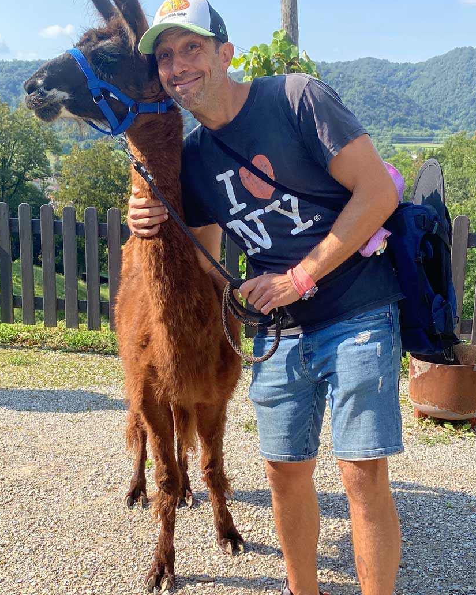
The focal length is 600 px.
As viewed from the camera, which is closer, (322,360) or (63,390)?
(322,360)

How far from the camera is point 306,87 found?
6.16ft

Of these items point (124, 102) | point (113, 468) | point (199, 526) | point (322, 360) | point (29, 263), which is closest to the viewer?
point (322, 360)

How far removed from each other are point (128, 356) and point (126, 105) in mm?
1151

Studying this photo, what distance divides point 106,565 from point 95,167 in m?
30.5

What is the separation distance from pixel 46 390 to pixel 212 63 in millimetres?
4348

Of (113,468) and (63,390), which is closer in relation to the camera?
(113,468)

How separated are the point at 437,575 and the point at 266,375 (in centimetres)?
149

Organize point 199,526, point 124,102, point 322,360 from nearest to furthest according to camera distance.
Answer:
point 322,360, point 124,102, point 199,526

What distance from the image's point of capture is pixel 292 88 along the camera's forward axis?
6.28 ft

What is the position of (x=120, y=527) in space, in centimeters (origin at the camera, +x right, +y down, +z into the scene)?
(-65, 127, 328)

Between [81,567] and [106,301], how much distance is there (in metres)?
5.02

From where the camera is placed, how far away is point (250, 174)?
6.60 ft

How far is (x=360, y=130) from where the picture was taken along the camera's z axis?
1798mm

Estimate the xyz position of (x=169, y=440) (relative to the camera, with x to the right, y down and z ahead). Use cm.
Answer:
(-33, 69, 286)

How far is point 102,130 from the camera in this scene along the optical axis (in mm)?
2496

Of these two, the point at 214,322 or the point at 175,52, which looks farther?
the point at 214,322

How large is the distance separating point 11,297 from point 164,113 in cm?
608

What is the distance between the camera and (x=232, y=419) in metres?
4.90

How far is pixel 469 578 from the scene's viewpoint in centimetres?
280

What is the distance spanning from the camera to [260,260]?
2.14m

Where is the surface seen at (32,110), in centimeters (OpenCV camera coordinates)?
(-86, -78, 248)

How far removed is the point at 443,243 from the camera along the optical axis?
6.63 ft
